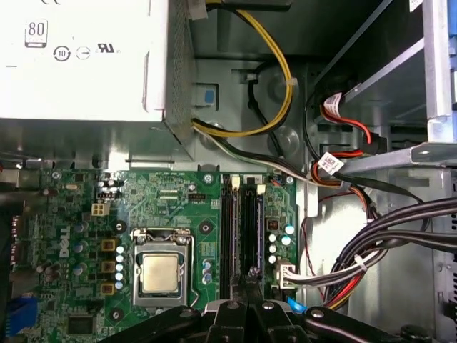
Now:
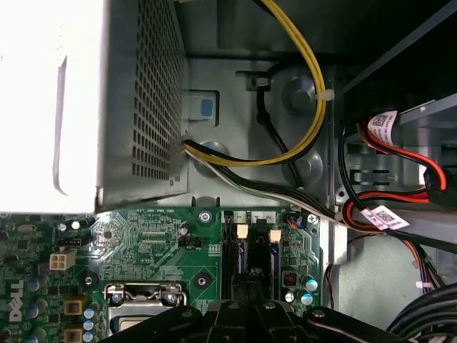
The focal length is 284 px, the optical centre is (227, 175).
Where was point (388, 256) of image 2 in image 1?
[352, 212]
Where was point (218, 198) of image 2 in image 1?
[218, 165]
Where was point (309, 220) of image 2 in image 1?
[288, 181]
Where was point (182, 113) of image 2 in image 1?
[191, 100]
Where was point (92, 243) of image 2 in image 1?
[122, 198]
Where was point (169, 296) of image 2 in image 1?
[180, 238]
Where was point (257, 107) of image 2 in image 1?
[248, 96]
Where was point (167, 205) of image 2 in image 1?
[179, 170]
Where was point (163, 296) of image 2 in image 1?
[176, 238]
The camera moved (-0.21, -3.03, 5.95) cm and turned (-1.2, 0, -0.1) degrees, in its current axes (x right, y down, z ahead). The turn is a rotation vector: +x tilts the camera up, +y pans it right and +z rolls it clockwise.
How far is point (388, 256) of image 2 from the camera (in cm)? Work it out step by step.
Match in image 1: (352, 212)
Lens distortion: small
Without the rotation = (352, 212) rotated by (1.2, 0, 0.1) degrees = (352, 206)
Shift in y = 206 - 256 = -50 px
Pixels from centre = 206 - 175 = 31 px
Depth = (focal length * move down - pixels from centre * move ahead) / shift = (284 * (-3.03) - 31 * 5.95) / (-50) = (-860.52 - 184.45) / (-50) = -1044.97 / (-50) = 20.9 cm
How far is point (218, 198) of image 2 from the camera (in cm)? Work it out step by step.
Match in image 1: (218, 165)
Lens distortion: small
Without the rotation = (218, 165) rotated by (1.2, 0, 0.1) degrees = (218, 159)
Shift in y = 159 - 198 = -39 px
Pixels from centre = 159 - 175 = -16 px
Depth = (focal length * move down - pixels from centre * move ahead) / shift = (284 * (-3.03) - (-16) * 5.95) / (-39) = (-860.52 - (-95.2)) / (-39) = -765.32 / (-39) = 19.6 cm
